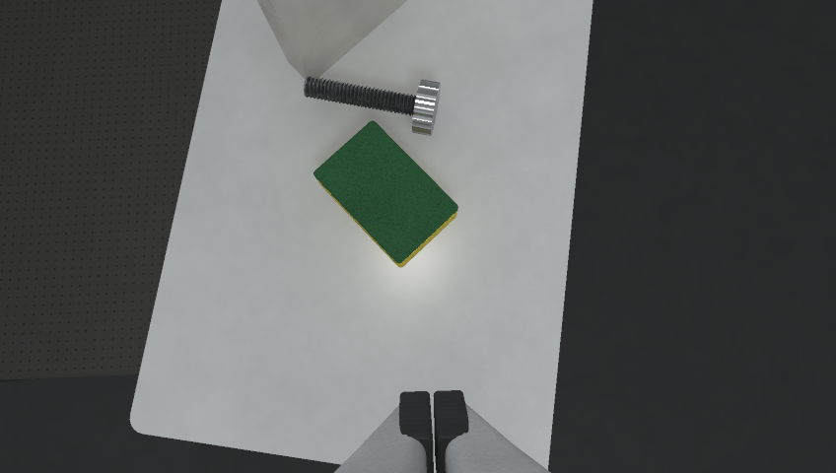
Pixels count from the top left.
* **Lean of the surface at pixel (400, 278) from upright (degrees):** 90
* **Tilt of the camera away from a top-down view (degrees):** 11
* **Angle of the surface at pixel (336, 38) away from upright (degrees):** 0
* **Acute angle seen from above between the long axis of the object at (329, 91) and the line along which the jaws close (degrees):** 13
